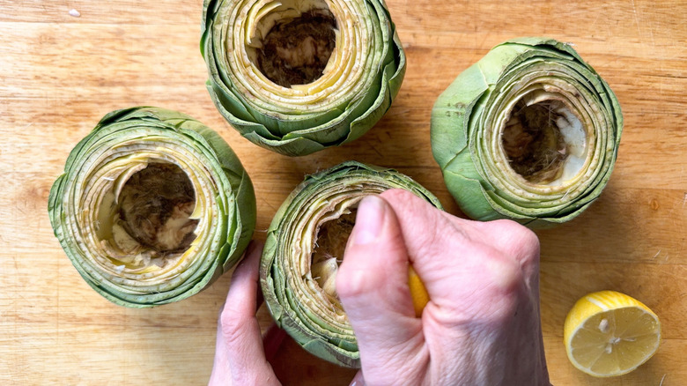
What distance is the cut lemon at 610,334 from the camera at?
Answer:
15.5 inches.
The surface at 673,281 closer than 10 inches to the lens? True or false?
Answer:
False.
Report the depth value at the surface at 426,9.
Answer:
16.4 inches.
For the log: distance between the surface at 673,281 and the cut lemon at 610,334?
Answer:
2.6 inches.
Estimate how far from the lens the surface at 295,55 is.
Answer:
15.6 inches.
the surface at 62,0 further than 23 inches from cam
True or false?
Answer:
False.
